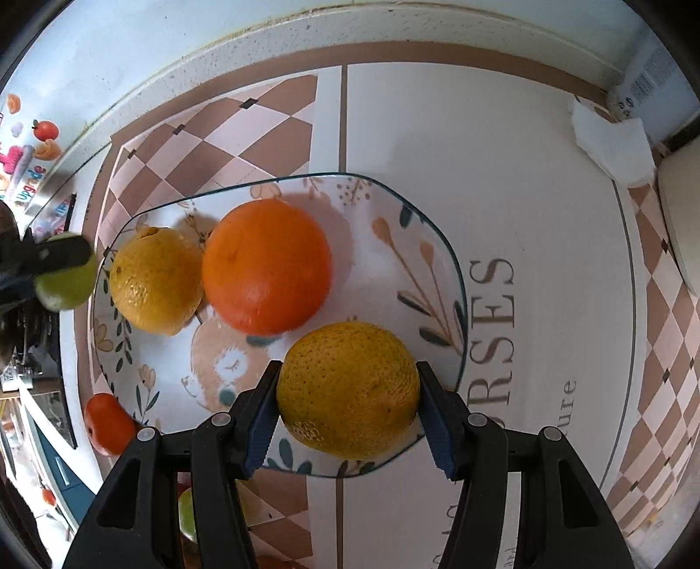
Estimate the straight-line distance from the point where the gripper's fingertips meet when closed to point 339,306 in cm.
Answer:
3.5

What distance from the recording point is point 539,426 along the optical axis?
126 millimetres

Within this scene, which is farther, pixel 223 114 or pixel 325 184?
pixel 223 114

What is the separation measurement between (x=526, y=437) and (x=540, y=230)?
0.129 m

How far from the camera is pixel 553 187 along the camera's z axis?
13.3 cm

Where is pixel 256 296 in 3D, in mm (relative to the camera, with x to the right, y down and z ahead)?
(-36, 0, 103)

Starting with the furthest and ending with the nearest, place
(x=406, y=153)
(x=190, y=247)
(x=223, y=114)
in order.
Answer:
(x=223, y=114) → (x=406, y=153) → (x=190, y=247)

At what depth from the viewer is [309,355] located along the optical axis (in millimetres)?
95

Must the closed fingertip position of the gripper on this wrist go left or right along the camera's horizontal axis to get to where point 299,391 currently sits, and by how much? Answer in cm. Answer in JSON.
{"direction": "left", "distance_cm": 1.8}

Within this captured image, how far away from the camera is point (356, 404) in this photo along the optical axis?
86 millimetres

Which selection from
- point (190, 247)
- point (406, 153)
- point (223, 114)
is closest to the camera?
point (190, 247)

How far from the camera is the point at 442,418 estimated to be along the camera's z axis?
76mm

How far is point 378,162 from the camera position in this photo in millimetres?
154

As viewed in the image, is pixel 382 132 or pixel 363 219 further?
pixel 382 132

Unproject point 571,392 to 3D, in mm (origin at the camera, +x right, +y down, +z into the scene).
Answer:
(147, 63, 123)

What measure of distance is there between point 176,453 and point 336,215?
128 mm

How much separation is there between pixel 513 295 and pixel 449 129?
11.6 centimetres

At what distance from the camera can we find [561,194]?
132 millimetres

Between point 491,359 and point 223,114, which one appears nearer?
point 491,359

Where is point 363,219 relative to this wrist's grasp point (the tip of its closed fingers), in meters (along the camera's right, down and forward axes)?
(0.007, -0.076, 0.005)

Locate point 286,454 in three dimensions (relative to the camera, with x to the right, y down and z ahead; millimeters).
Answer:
(-33, 86, 126)

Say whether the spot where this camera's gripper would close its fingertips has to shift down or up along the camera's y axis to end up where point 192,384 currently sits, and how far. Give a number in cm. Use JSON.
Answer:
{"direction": "down", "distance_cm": 2.3}

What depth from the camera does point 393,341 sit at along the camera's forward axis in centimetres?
10.1

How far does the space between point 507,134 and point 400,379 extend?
0.587 feet

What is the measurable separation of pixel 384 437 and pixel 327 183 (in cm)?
11.9

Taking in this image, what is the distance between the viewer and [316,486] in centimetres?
14.5

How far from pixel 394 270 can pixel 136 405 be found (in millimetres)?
211
